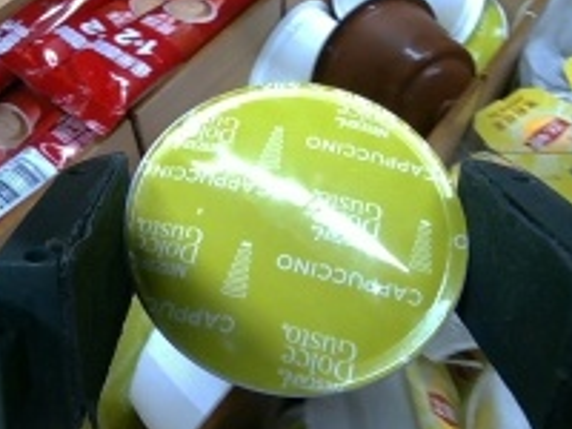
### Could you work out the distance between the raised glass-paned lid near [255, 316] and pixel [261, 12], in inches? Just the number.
no raised glass-paned lid in this image

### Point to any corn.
corn not found

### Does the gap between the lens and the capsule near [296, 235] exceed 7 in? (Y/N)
N

